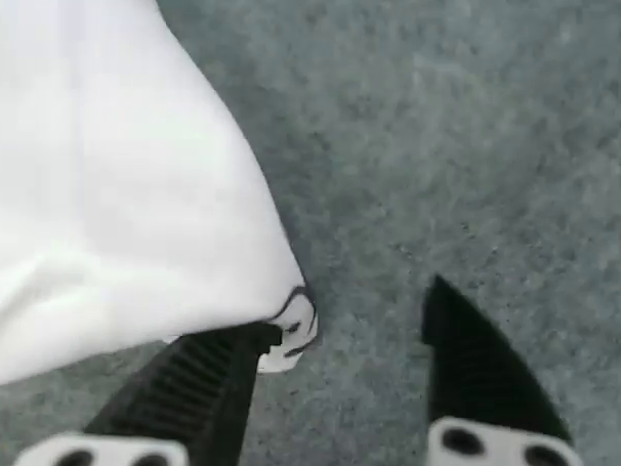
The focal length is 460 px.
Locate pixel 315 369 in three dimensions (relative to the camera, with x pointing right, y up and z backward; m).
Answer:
(0.002, -0.050, -0.172)

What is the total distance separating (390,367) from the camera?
17.7 cm

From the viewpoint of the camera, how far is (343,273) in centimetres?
16.2

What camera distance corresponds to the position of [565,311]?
0.18 metres

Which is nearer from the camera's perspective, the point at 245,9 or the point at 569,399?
the point at 245,9

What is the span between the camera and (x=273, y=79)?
139mm

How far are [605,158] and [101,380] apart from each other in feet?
0.63

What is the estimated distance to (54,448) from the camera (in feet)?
0.24

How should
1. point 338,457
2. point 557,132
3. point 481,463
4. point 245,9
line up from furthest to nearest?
1. point 338,457
2. point 557,132
3. point 245,9
4. point 481,463

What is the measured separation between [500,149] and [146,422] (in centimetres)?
13.4

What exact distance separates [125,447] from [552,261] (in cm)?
15.7

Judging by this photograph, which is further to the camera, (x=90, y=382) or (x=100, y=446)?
(x=90, y=382)

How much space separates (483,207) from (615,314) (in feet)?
0.25

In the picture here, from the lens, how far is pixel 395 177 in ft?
0.51

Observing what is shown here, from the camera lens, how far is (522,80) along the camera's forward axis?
0.15 metres

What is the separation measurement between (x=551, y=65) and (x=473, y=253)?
0.218ft

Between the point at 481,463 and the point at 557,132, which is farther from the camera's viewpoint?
the point at 557,132

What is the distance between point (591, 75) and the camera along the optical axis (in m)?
0.15

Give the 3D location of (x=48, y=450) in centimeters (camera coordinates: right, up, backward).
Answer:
(-4.1, -3.4, -7.3)

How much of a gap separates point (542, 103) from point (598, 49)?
25 millimetres

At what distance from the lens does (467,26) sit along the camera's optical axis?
143 mm

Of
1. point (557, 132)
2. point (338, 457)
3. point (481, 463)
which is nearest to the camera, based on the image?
point (481, 463)

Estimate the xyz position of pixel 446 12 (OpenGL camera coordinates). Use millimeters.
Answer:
(41, 66, -141)
